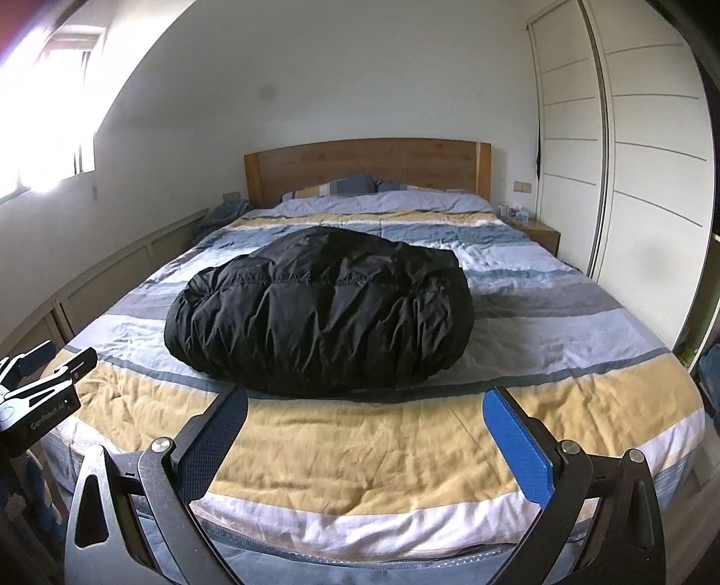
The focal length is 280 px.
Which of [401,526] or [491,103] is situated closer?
[401,526]

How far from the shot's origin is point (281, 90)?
1540mm

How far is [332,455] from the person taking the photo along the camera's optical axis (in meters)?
0.311

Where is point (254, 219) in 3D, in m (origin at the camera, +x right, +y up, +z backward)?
(-0.716, 0.556, -1.626)

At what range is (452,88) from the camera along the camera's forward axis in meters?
1.509

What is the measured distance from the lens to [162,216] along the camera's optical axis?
1.452m

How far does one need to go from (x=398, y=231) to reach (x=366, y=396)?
36.98 inches

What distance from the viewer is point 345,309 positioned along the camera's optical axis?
0.385 metres

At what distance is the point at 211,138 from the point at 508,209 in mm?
2404

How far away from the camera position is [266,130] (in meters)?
1.695

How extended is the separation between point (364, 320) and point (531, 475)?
0.317m

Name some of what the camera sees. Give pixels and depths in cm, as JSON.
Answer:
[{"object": "jacket", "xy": [319, 315], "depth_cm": 38.1}]

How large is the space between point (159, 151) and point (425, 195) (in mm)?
1818

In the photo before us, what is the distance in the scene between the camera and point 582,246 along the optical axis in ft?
4.561

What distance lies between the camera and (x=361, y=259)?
0.491 meters

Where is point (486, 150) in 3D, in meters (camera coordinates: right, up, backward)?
(0.885, 1.142, -1.666)

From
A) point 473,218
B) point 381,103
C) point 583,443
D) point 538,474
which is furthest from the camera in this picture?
point 381,103

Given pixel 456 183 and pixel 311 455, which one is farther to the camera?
pixel 456 183
